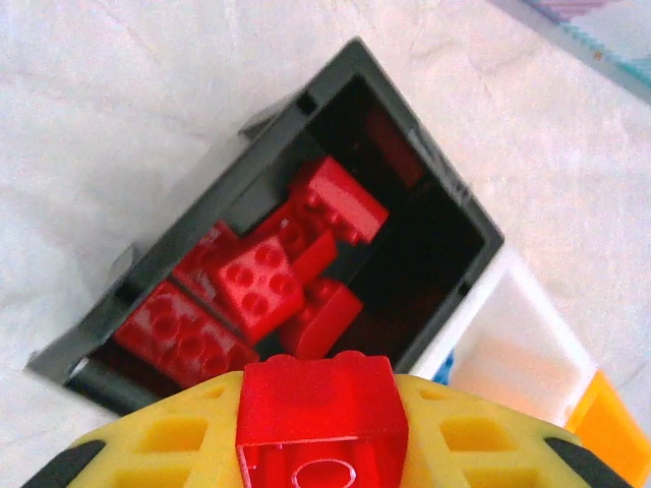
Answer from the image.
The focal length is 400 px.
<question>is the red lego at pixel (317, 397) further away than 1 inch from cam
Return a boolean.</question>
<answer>true</answer>
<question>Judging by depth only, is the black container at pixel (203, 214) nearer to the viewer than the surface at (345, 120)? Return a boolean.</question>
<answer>true</answer>
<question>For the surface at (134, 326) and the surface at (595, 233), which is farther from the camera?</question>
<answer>the surface at (595, 233)</answer>
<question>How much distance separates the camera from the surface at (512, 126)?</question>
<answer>about 11.7 inches</answer>
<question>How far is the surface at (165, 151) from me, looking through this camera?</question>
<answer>about 7.9 inches</answer>
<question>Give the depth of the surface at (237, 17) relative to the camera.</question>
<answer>about 8.1 inches</answer>
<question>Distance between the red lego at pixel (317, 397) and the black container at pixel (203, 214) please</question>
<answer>about 3.3 inches</answer>
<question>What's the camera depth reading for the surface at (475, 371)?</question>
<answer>about 11.4 inches</answer>
